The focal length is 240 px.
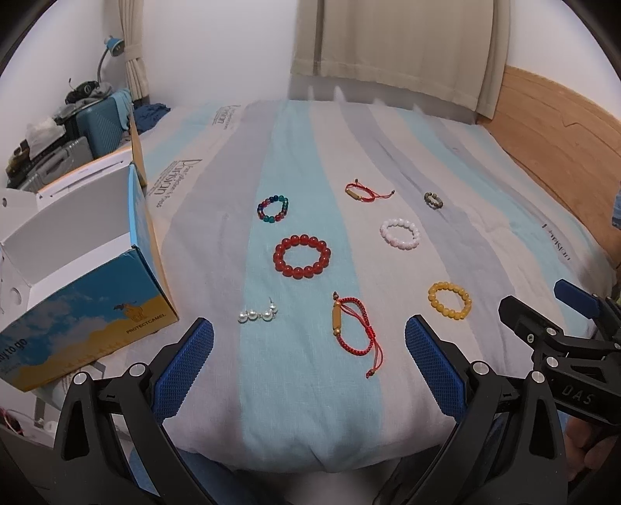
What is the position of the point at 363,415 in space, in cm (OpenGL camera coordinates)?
(5.3, -15.5, -18.9)

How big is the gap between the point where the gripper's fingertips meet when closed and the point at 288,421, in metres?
0.13

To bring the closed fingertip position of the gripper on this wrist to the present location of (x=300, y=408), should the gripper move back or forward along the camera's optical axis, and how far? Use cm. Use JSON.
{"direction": "forward", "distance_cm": 6.2}

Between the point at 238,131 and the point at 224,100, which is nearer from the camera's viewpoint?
the point at 238,131

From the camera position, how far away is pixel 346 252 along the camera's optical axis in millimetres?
337

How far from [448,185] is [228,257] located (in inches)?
22.46

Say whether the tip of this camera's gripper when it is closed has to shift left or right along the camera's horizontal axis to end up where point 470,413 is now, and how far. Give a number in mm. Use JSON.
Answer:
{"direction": "right", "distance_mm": 46}

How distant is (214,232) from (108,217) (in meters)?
0.20

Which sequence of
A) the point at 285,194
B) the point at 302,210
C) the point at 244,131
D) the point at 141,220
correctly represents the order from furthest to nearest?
the point at 244,131, the point at 285,194, the point at 302,210, the point at 141,220

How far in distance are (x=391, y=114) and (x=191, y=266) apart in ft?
3.73

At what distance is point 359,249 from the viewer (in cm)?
34.1

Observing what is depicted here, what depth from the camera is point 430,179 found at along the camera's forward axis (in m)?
0.56

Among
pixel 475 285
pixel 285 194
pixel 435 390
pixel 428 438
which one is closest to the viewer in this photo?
pixel 435 390

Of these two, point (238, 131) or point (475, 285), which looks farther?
point (238, 131)

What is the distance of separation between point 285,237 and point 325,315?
0.422ft

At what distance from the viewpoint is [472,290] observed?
11.69 inches

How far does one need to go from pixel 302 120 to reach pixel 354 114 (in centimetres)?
27.4

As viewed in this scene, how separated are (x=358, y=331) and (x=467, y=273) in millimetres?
215

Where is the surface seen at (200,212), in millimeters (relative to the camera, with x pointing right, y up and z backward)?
(-190, 74, -386)

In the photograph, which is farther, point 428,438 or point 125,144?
point 125,144

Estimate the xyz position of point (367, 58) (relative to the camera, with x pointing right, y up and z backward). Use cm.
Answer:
(28.7, 95.2, -84.1)

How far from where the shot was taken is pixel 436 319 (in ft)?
0.87

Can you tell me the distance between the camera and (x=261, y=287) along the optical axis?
0.29 meters

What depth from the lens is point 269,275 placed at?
301 millimetres

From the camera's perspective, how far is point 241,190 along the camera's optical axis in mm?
446

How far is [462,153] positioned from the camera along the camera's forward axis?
81.0 centimetres

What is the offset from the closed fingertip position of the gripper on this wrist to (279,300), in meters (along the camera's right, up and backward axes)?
(-0.034, -0.019, -0.147)
